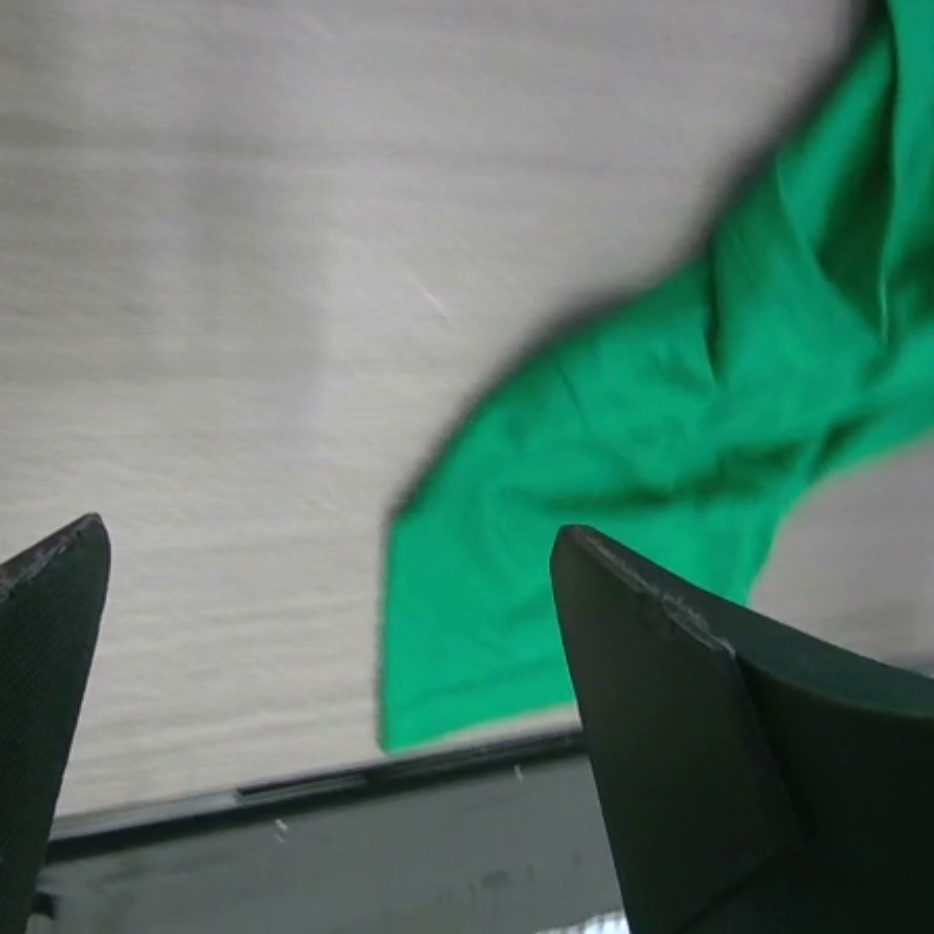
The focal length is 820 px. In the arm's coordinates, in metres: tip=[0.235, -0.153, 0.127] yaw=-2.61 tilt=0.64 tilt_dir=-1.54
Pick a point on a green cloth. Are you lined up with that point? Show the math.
Green cloth: pixel (843, 318)
Spot straight below the gripper: (212, 383)
Offset right in the image ≈ 0.232 m
Offset up in the image ≈ 0.010 m
Image right, in the arm's axes = (cos(yaw), sin(yaw)) = (cos(-2.61), sin(-2.61)) = (-0.862, -0.507)
Image up, in the arm's axes = (-sin(yaw), cos(yaw)) = (0.507, -0.862)
Move = offset right · image right + offset up · image up = 0.232 · (-0.862, -0.507) + 0.010 · (0.507, -0.862) = (-0.195, -0.126) m
Goal = tip + move = (0.235, -0.153) + (-0.195, -0.126) = (0.040, -0.279) m
Length of the move = √((-0.195)² + (-0.126)²) = 0.232 m
Lined up (within 0.02 m)? 0.232 ≥ 0.02, so no
